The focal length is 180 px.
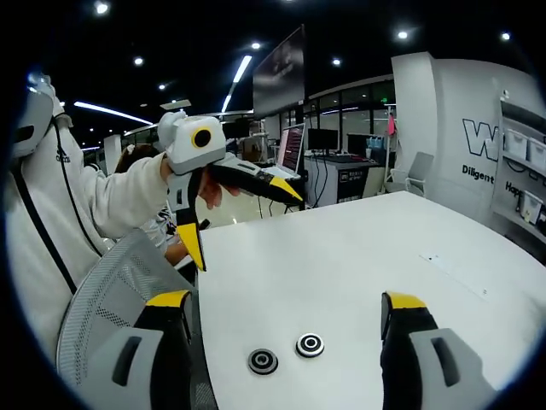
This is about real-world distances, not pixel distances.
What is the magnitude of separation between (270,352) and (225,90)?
4972 mm

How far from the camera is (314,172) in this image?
2437 millimetres

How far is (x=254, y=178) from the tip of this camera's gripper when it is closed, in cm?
14.3

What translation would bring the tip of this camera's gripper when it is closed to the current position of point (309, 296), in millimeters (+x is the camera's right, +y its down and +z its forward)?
(53, 112, 206)

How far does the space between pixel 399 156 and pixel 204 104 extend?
4.897 meters

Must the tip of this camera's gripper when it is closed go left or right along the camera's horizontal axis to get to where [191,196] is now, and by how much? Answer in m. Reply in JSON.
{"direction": "left", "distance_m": 0.111}

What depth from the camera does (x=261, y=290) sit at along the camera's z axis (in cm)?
35.1

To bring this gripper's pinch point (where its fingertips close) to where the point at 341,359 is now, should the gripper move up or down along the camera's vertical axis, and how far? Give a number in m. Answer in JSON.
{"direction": "down", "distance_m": 0.167}

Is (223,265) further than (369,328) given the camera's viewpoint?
Yes

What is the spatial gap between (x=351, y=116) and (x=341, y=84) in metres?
0.807

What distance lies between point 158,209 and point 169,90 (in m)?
4.592

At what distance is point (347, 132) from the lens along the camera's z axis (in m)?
3.711

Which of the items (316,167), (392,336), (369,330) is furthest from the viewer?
(316,167)

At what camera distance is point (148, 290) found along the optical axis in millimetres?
256

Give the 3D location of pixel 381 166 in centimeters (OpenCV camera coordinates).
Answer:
(142.5, -62.0, 222.8)

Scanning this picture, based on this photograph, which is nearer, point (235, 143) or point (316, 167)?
point (316, 167)

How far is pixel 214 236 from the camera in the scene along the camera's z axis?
22.41 inches

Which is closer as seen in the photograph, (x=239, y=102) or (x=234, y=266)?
(x=234, y=266)

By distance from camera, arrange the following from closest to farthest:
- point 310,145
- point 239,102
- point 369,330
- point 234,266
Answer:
point 369,330, point 234,266, point 310,145, point 239,102

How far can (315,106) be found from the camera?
4318 mm

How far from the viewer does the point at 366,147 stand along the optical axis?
250.8 cm

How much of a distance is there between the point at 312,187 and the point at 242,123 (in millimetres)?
2261

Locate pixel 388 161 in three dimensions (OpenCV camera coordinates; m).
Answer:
(1.542, -0.690, 2.204)

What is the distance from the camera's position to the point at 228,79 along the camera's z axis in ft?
10.525

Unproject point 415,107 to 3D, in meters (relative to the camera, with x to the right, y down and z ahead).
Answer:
(1.815, -1.391, 1.644)

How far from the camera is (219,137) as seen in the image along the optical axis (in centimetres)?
20.7

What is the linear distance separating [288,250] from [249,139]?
155.29 inches
